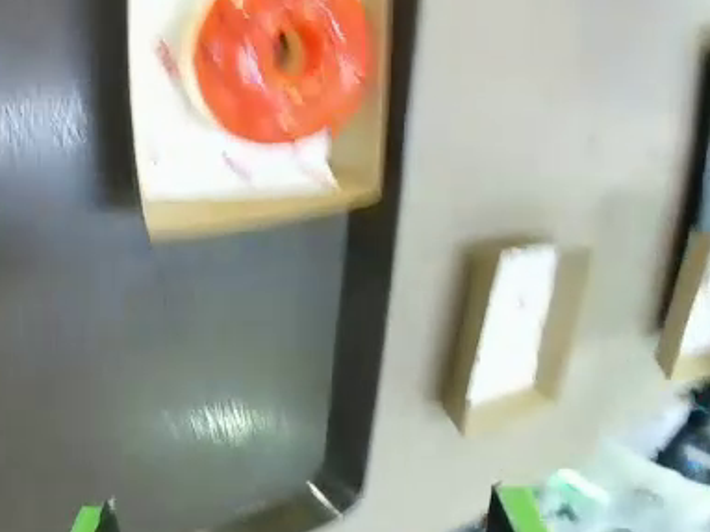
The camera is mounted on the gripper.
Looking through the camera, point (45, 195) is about 11 inches away.
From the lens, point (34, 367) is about 11 inches away.
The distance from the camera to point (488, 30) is 16 inches.
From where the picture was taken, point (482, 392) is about 21 inches away.
